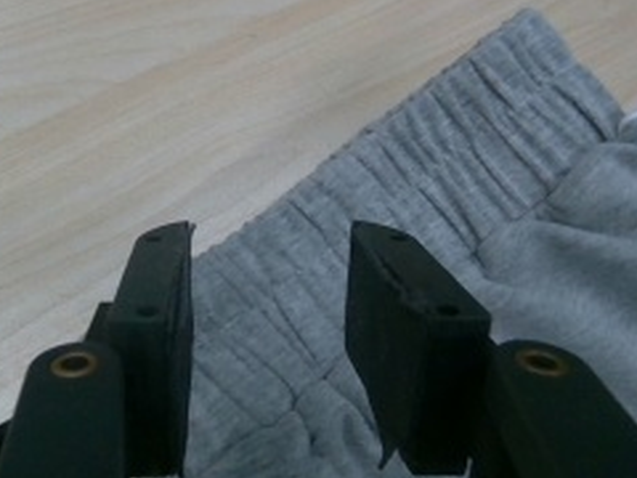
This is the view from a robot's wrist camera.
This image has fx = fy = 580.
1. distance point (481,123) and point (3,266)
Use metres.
0.143 m
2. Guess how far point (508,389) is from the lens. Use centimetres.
7.0 cm
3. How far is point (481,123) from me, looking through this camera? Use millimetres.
163 mm
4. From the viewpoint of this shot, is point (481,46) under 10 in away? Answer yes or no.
Yes
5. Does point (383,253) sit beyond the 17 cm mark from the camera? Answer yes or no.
No
